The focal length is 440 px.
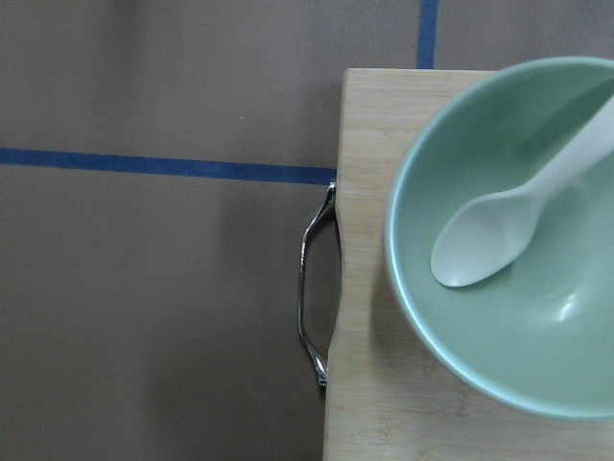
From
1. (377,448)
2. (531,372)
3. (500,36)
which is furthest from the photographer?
(500,36)

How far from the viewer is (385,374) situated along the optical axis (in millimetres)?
239

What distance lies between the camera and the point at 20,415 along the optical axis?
0.269 m

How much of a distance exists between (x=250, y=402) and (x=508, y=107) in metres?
0.207

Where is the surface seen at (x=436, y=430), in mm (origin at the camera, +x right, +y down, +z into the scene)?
(68, 107, 236)

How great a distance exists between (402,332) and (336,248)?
60 mm

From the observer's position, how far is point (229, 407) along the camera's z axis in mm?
261

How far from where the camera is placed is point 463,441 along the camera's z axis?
23.5cm

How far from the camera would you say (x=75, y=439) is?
266 millimetres

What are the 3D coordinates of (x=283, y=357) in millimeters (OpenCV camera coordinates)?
(-14, 75, 259)

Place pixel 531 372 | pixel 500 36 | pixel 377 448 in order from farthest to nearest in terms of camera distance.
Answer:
pixel 500 36 > pixel 377 448 > pixel 531 372

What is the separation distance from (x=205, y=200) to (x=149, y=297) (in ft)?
0.221

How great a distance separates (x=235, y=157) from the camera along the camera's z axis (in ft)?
0.874

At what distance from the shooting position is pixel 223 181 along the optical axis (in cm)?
26.6

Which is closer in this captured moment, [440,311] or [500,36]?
[440,311]

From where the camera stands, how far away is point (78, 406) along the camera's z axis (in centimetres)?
26.7

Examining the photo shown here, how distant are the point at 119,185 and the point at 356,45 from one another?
0.166 meters

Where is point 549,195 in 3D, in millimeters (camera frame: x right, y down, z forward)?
(100, -14, 184)

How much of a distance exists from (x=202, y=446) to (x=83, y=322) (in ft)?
0.338

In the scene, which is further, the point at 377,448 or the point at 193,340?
the point at 193,340

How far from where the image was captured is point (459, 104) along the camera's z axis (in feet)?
0.576

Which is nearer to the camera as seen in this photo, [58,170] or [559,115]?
[559,115]

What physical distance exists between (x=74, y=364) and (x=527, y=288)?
10.20 inches
